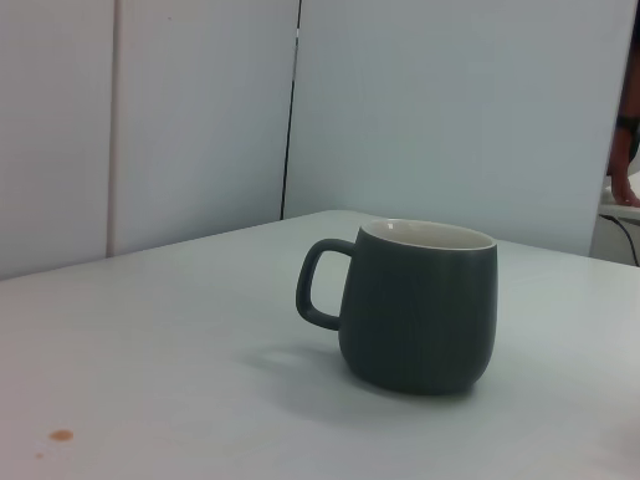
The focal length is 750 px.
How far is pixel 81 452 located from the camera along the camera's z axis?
1.117 ft

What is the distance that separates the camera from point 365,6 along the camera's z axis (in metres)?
0.884

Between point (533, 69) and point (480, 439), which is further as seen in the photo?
point (533, 69)

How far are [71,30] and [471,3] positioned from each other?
45.8cm

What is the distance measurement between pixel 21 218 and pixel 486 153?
52.2 centimetres

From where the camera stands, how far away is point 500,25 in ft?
2.754

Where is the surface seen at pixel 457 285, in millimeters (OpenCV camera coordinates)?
(77, 25, 422)

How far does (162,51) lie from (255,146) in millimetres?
209

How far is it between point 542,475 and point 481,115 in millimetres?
574

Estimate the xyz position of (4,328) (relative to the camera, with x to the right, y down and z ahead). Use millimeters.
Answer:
(-200, 57, 480)

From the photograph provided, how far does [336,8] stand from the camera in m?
0.896

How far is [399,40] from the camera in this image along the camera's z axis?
0.880m

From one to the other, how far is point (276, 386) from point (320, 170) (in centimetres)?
54.3

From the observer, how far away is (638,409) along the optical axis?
0.445 meters

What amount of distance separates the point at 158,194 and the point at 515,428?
420mm

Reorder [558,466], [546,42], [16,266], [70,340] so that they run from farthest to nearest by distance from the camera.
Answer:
[546,42], [16,266], [70,340], [558,466]

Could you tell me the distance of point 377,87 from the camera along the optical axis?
900mm

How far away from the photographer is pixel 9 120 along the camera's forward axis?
0.544 metres

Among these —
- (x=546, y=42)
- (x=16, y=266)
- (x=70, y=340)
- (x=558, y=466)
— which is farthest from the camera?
(x=546, y=42)

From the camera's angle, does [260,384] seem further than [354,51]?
No

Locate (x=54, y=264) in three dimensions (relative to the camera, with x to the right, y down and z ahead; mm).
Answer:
(-215, 20, 611)

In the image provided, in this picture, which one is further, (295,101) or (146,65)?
(295,101)

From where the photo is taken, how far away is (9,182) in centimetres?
55.6
